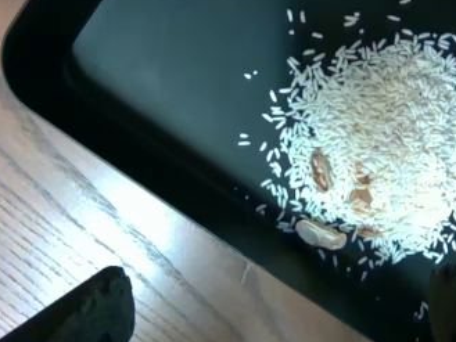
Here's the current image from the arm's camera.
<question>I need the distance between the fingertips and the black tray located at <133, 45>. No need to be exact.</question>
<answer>~7 inches</answer>
